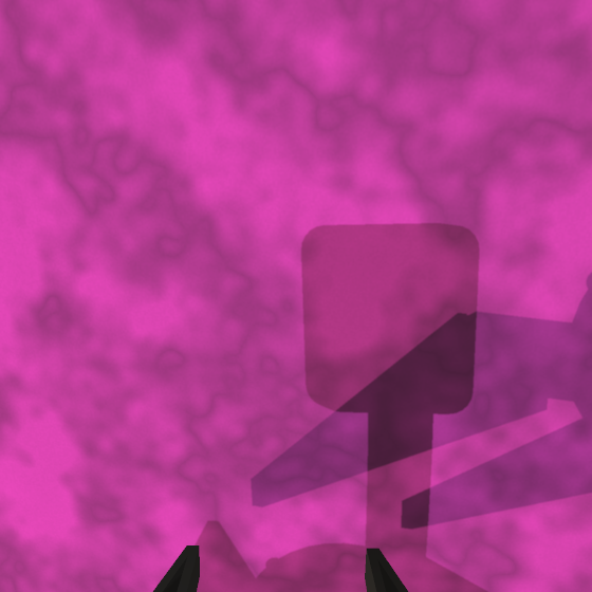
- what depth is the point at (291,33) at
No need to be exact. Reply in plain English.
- The depth is 12 cm.
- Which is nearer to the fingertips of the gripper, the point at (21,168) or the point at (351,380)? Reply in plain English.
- The answer is the point at (351,380).
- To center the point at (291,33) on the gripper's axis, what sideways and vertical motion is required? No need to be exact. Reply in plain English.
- You'd go 0 cm right and 12 cm up.
